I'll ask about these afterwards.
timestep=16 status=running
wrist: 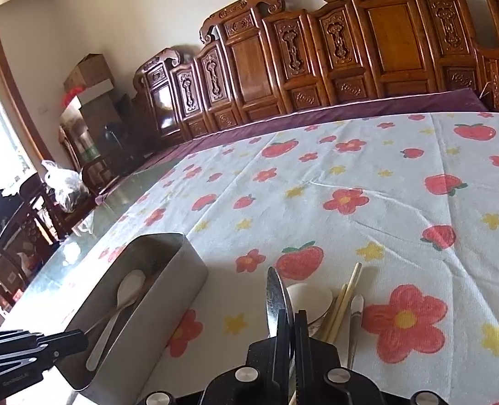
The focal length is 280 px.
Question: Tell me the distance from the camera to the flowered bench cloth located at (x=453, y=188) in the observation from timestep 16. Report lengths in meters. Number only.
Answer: 0.26

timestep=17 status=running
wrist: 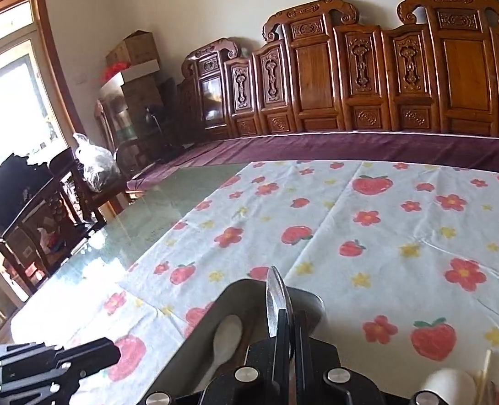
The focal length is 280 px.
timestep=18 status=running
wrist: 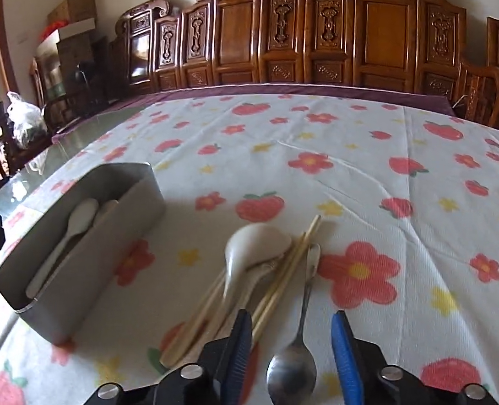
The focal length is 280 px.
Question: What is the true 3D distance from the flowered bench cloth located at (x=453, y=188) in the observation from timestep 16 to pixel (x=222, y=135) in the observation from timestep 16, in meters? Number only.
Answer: 1.26

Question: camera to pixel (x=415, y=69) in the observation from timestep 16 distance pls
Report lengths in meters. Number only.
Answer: 0.91

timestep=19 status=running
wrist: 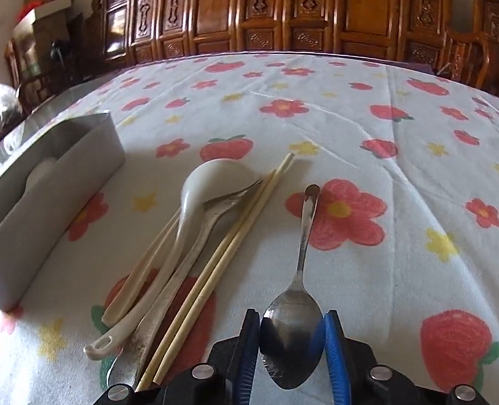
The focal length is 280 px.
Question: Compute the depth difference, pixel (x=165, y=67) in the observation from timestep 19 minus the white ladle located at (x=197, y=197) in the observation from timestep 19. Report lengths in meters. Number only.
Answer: 0.45

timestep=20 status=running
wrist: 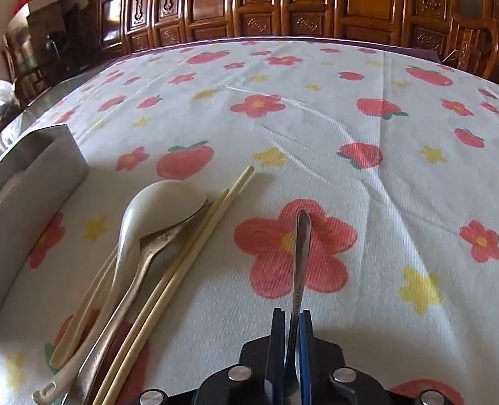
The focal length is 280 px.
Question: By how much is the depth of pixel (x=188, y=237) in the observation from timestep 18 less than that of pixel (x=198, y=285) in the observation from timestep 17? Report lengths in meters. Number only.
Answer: 0.14

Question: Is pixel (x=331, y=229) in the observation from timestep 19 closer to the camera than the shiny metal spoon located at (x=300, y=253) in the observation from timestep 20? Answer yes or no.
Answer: No.

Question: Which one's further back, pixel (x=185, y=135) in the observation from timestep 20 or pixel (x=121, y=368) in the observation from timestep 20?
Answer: pixel (x=185, y=135) in the observation from timestep 20

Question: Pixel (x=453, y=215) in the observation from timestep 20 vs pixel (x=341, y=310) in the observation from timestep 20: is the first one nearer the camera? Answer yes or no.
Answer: No.

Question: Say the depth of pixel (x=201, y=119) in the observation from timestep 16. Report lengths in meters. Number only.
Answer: 1.62

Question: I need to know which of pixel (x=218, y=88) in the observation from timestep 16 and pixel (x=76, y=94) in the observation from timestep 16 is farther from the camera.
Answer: pixel (x=76, y=94) in the observation from timestep 16

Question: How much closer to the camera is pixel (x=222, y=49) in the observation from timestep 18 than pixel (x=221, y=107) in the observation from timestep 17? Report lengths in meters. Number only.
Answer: 0.39

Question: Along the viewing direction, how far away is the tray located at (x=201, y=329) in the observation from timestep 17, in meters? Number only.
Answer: 0.27

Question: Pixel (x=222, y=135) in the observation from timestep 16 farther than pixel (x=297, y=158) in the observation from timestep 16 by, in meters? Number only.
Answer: 0.93

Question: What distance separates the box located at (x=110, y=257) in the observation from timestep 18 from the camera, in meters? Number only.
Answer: 0.24

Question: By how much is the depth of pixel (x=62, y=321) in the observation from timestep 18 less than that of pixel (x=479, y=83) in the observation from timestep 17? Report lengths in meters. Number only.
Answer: 0.58

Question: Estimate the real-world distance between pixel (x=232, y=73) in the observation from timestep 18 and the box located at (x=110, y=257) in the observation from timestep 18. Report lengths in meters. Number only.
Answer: 1.30

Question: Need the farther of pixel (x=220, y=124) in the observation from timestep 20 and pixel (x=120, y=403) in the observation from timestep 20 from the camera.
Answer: pixel (x=220, y=124) in the observation from timestep 20

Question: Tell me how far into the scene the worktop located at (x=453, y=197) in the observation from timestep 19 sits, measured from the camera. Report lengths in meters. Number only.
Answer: 0.18

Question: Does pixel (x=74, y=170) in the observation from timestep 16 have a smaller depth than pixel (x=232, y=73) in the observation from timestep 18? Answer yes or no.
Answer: No.

